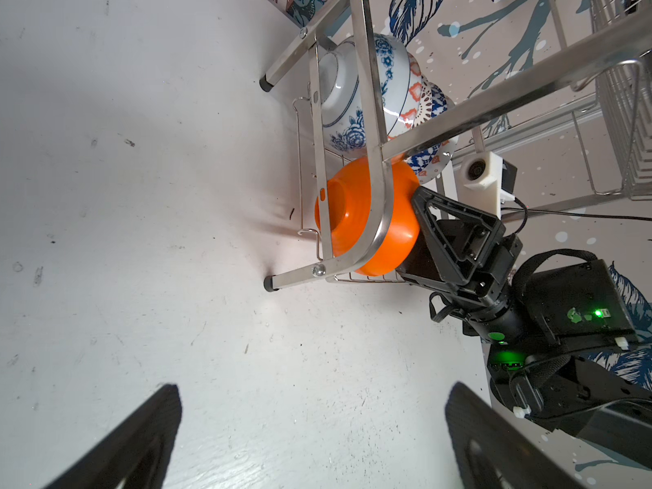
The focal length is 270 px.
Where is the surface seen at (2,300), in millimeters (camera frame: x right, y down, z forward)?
(-189, 31, 150)

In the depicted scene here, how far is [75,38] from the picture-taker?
0.644 feet

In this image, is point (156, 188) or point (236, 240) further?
point (236, 240)

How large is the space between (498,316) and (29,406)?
1.182 ft

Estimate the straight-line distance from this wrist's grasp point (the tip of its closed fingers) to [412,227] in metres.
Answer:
0.17

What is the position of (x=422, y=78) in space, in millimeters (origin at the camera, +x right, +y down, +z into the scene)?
(95, -156, 277)

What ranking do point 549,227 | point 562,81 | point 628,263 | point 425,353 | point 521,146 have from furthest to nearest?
point 521,146, point 549,227, point 628,263, point 425,353, point 562,81

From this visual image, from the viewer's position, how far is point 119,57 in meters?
0.22

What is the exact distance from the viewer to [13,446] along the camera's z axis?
5.73 inches

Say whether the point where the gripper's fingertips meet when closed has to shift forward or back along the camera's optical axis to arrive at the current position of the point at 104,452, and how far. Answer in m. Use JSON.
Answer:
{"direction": "back", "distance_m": 0.032}

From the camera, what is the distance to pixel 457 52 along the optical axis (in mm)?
541

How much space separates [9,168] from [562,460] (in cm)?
101.2

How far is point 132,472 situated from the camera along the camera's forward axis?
0.07 meters

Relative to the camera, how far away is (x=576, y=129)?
0.70 m

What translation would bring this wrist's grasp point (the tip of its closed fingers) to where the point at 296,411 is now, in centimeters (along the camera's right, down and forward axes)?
(-2.6, 11.2, 19.0)

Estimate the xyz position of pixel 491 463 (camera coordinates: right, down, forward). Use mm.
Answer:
(44, 55, 77)

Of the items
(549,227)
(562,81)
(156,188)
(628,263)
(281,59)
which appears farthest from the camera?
(549,227)

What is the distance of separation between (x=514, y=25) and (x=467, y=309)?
0.52m

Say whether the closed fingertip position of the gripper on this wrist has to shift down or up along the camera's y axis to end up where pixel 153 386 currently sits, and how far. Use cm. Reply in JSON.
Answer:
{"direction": "down", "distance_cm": 4.9}

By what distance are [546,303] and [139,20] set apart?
440 millimetres

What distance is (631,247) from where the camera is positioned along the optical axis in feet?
2.01

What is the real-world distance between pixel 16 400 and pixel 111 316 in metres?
0.06

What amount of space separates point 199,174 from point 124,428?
220mm

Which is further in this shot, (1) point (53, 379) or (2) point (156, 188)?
(2) point (156, 188)

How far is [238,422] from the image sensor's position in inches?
9.44

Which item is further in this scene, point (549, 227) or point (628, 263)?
point (549, 227)

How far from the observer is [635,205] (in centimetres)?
61.4
